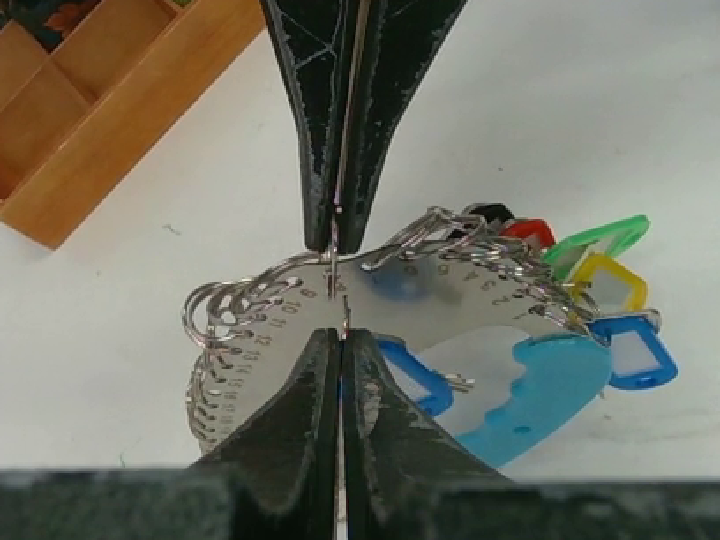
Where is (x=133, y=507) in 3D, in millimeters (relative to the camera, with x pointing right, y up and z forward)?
(-11, -11, 33)

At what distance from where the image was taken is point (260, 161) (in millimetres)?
403

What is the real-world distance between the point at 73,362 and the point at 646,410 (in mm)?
312

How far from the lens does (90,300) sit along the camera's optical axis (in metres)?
0.419

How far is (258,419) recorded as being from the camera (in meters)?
0.095

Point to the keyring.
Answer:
[486,300]

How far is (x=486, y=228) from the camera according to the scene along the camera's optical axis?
0.172 metres

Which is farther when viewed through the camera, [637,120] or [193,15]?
[193,15]

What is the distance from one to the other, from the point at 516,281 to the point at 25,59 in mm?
487

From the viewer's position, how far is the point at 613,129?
1.026 feet

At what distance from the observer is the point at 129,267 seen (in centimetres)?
41.5

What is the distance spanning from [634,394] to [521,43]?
0.190 m

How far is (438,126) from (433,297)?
0.666 ft

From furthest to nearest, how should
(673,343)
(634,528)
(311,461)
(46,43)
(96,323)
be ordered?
(46,43) > (96,323) > (673,343) > (311,461) > (634,528)

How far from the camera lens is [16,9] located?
1.584 ft

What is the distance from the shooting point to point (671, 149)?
0.297 metres

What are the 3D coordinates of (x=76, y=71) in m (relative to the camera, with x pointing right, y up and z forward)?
(-0.200, 0.140, 0.479)

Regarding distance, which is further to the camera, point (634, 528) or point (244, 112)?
point (244, 112)
